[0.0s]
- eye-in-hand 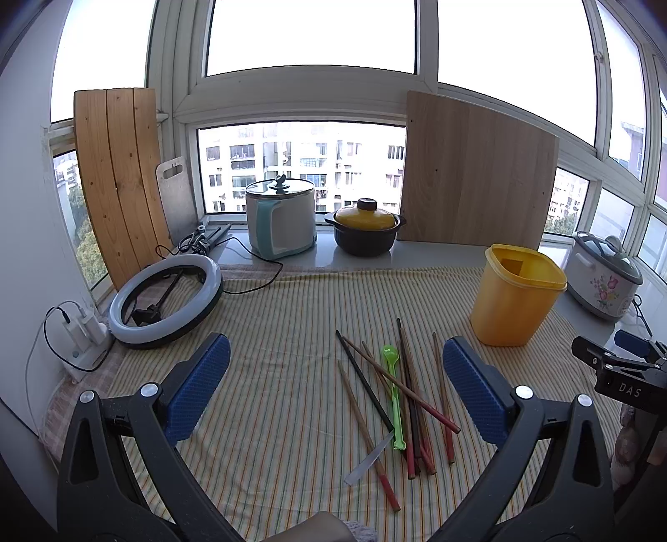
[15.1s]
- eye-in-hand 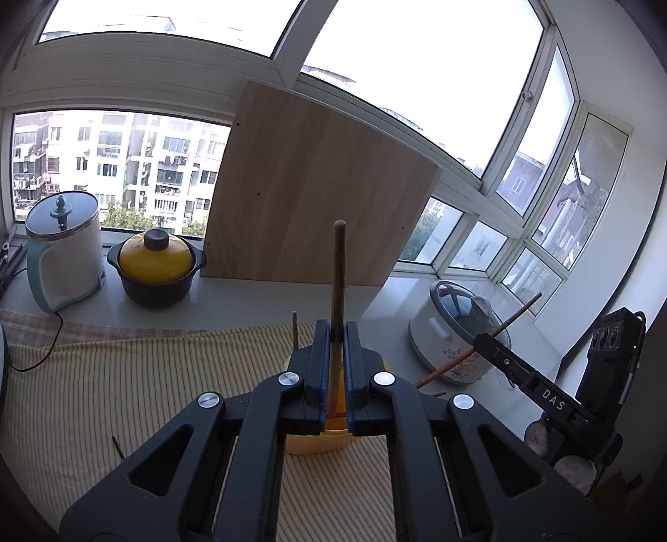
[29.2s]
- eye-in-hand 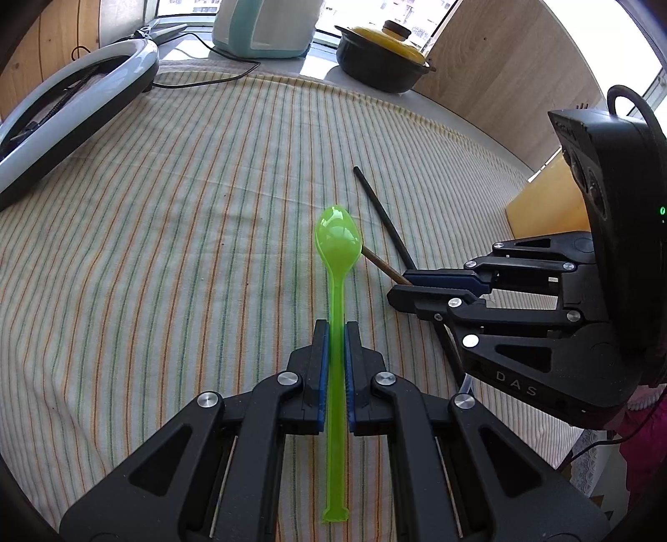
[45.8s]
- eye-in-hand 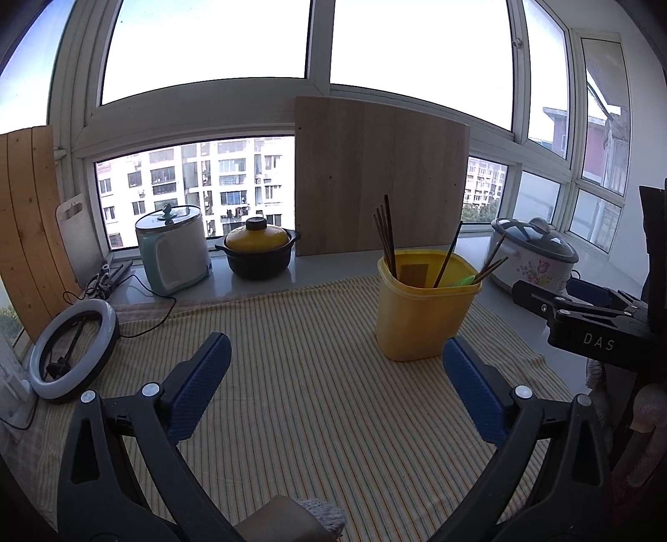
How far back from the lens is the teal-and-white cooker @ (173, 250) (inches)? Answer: 17.6 in
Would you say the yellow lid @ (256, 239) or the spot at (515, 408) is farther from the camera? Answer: the yellow lid @ (256, 239)
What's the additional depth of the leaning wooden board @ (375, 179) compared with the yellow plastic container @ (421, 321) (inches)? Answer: 13.2 in
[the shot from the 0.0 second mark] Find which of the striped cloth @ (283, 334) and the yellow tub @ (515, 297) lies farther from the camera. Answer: the striped cloth
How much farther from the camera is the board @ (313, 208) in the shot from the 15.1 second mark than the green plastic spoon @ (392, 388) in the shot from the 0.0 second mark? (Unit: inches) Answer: 10.1 in
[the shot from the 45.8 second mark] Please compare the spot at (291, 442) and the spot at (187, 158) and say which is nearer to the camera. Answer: the spot at (291, 442)
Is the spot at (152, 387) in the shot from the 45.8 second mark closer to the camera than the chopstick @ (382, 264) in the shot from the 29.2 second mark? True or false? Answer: true
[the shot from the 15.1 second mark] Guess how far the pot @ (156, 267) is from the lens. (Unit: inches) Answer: 14.1 in
